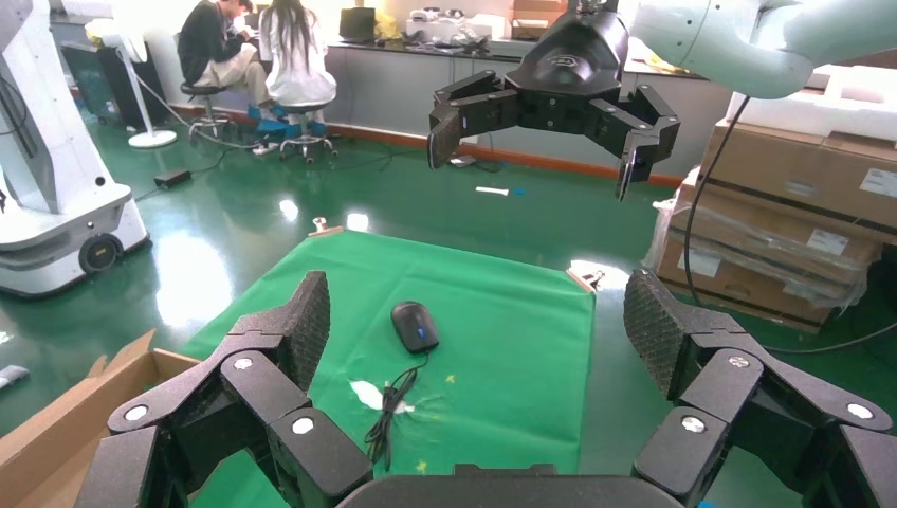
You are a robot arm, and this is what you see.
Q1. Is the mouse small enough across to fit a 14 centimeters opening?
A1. yes

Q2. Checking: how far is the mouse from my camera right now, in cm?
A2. 75.0

